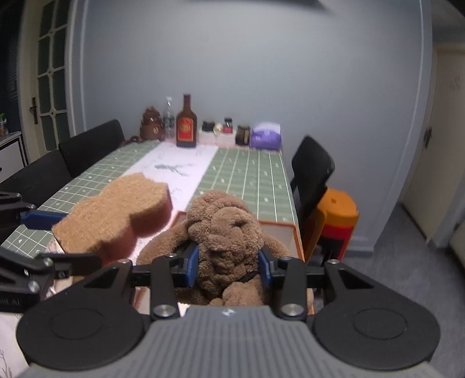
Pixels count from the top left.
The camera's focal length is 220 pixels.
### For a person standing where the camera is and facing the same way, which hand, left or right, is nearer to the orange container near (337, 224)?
right

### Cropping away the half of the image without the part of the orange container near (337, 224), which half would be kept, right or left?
right

